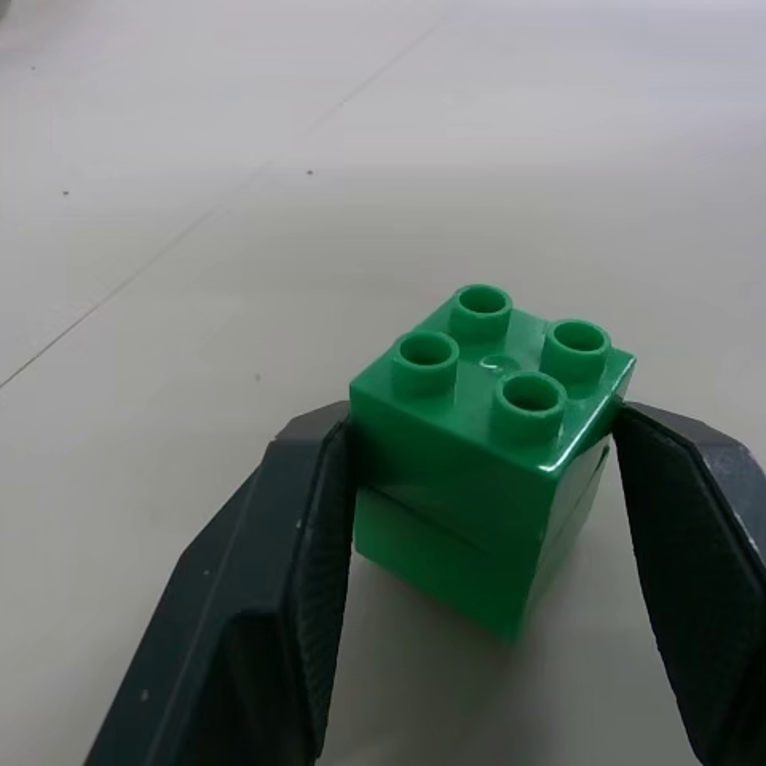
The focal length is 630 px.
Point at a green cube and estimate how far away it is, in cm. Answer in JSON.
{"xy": [490, 447], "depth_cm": 8.0}
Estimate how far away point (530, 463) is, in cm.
7.8
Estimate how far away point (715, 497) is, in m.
0.069
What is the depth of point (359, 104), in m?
0.239
